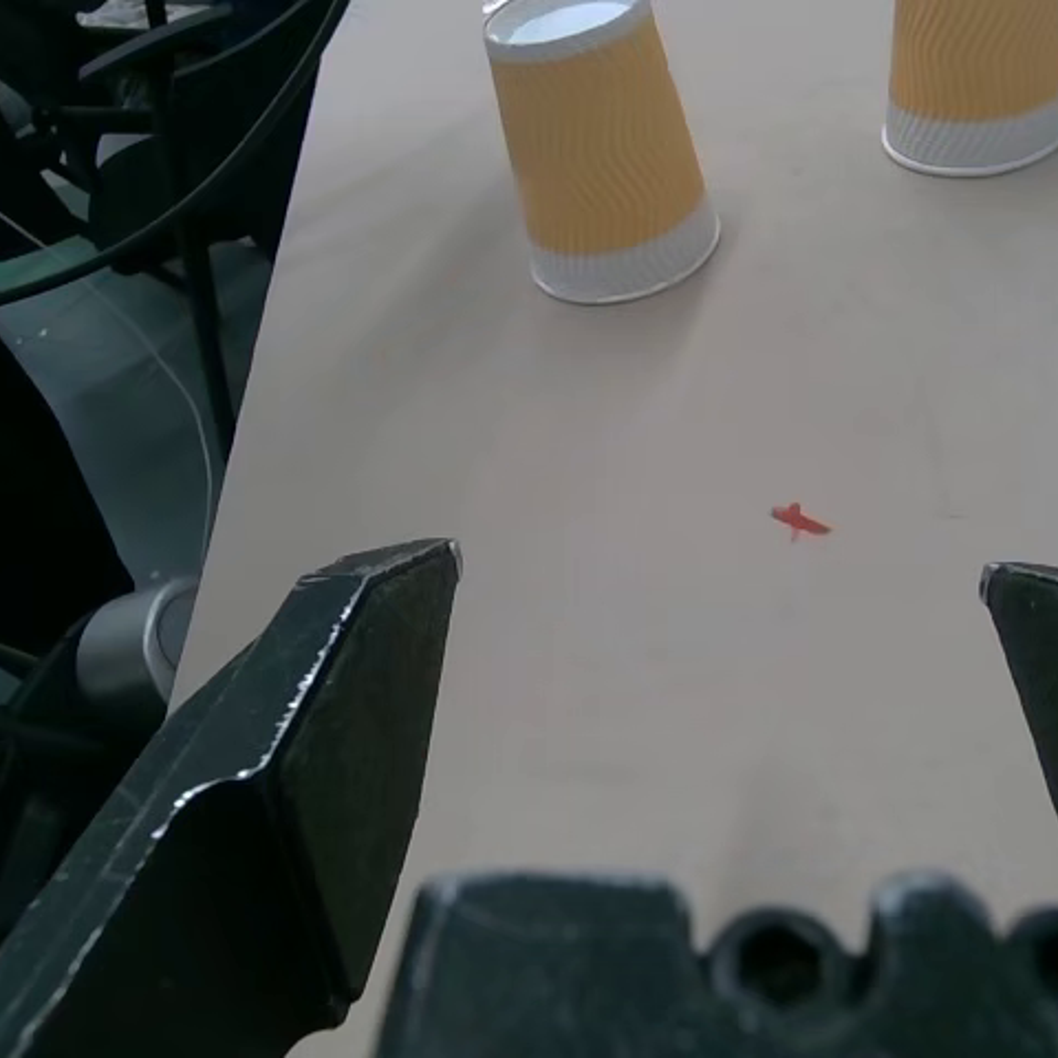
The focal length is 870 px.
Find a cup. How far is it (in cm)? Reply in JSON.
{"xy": [620, 219], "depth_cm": 28.8}
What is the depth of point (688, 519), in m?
0.244
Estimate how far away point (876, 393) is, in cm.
26.5
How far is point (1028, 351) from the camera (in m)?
0.265
